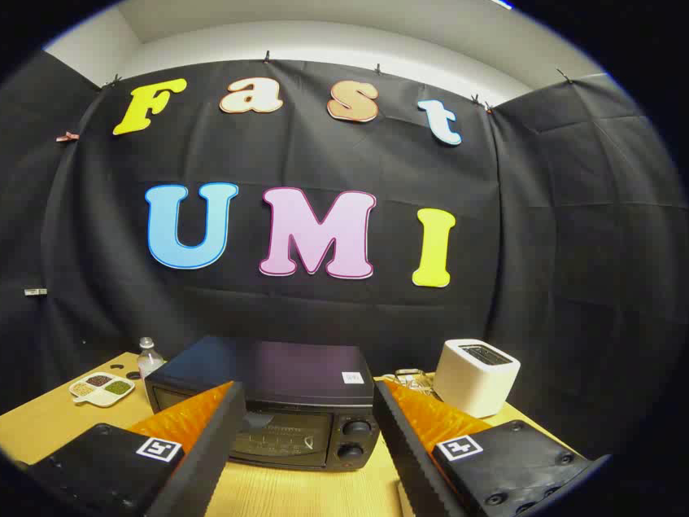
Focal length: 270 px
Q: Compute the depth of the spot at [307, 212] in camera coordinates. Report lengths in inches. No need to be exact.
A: 33 in
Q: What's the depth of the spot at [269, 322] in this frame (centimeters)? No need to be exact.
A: 79 cm
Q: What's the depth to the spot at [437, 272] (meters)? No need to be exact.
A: 0.92 m
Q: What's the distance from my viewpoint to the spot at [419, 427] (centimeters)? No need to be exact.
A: 9 cm
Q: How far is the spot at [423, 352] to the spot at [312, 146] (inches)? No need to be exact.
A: 36 in
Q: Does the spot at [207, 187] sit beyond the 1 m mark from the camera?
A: No
